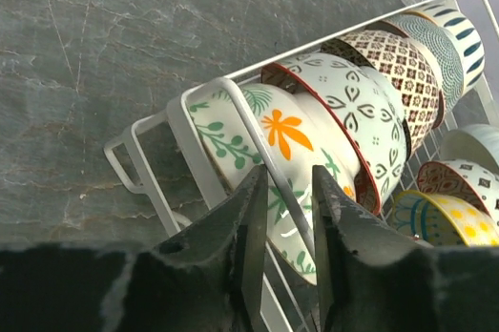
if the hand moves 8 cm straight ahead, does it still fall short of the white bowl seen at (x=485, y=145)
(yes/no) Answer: Yes.
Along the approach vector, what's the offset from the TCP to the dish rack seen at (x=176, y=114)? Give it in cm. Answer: About 2.4 cm.
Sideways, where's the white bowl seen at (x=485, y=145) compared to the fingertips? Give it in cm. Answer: 20.0 cm right.
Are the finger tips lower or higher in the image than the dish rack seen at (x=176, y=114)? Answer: Lower.
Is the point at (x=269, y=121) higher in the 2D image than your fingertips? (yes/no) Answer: Yes.
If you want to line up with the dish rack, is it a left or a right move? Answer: Left.
